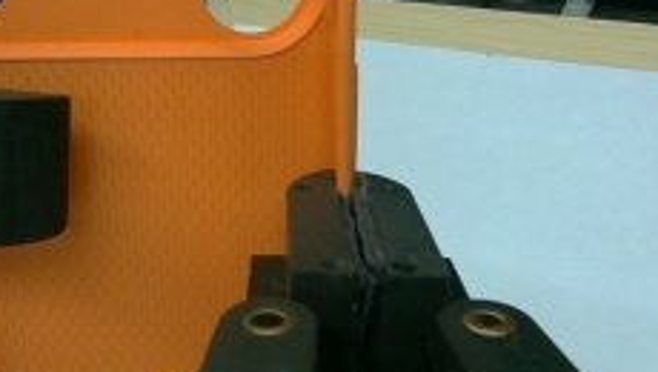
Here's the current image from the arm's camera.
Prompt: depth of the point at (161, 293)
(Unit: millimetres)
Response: roughly 111 mm

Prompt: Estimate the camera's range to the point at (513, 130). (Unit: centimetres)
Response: roughly 35.2 cm

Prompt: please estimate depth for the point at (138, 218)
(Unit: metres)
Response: roughly 0.104 m

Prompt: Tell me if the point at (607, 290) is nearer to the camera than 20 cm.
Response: no

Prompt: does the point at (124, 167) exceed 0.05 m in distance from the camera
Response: yes

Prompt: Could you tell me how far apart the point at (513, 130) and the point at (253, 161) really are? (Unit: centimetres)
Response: roughly 27.6 cm

